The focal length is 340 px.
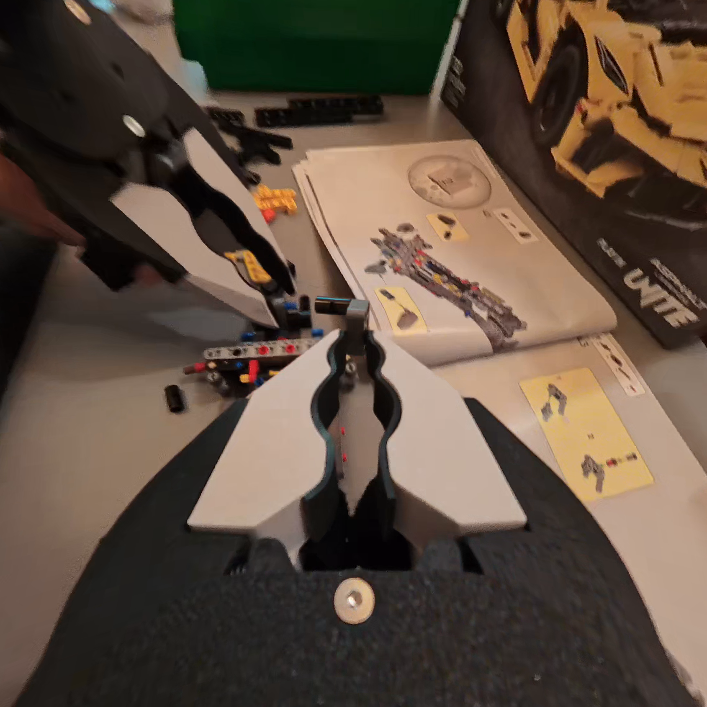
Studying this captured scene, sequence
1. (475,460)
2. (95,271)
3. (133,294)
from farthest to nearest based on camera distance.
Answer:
1. (133,294)
2. (95,271)
3. (475,460)

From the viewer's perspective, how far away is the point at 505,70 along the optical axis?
33.2cm

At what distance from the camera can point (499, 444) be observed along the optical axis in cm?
7.9

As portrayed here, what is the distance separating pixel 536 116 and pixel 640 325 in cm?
20.8

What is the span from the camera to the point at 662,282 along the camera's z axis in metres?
0.249

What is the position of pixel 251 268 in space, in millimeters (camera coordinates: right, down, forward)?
(-79, -66, 270)

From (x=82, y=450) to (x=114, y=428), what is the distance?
0.062ft

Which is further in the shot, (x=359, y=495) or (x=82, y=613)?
(x=359, y=495)

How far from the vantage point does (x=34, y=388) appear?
8.39 inches

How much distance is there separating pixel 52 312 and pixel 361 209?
0.251 meters

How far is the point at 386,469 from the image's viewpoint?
2.88 inches

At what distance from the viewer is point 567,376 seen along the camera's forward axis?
0.235m

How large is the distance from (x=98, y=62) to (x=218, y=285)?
0.098 metres

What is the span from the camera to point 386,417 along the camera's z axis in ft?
0.348

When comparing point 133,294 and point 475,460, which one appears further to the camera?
point 133,294

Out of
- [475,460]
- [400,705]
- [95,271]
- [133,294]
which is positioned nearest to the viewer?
[400,705]

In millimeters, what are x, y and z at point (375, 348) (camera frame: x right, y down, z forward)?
(8, -1, 123)

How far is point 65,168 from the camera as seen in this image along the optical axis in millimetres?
138

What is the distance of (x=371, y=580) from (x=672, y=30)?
346mm

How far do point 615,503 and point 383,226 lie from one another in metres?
0.263

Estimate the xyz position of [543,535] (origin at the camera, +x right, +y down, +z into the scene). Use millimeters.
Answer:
(35, 34, 59)

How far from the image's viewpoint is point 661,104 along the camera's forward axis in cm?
22.7

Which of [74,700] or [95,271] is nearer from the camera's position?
[74,700]
